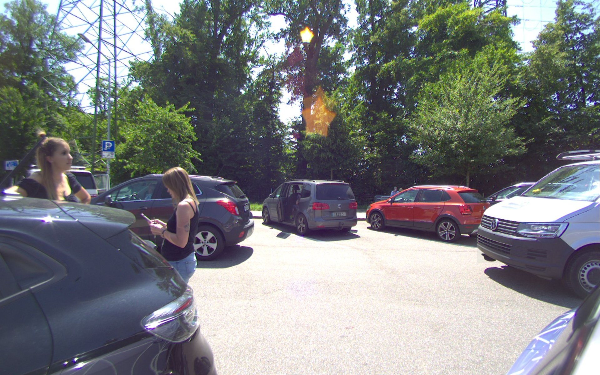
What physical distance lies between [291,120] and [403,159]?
39.8 feet

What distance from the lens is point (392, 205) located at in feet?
32.2

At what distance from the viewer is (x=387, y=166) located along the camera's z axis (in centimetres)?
2439

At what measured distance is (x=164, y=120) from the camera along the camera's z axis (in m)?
17.8

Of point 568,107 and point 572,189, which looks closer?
point 572,189

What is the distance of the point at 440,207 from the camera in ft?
28.0

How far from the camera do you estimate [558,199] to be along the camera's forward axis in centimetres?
446

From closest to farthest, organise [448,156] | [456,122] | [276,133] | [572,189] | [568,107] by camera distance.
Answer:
[572,189] < [456,122] < [448,156] < [568,107] < [276,133]

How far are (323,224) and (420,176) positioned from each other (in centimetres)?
1729

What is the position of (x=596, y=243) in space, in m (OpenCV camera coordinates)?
(4.21, 0.80, 4.35)

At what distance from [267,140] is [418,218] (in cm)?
2096

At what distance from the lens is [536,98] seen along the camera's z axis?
20636 millimetres

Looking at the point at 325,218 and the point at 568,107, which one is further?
the point at 568,107

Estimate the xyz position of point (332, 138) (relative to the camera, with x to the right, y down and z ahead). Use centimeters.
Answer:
(213, -254, 1824)

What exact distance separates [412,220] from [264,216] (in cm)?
533

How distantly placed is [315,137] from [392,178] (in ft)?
30.9

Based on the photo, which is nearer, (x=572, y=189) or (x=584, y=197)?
(x=584, y=197)

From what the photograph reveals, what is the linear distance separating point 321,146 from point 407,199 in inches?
354

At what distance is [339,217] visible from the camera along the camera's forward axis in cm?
888

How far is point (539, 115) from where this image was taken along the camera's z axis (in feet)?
69.0

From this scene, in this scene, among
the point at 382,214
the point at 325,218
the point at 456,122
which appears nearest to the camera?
the point at 325,218

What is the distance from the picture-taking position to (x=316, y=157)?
19.1m

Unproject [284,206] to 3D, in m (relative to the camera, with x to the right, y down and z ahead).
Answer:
(-0.36, 0.67, 9.54)
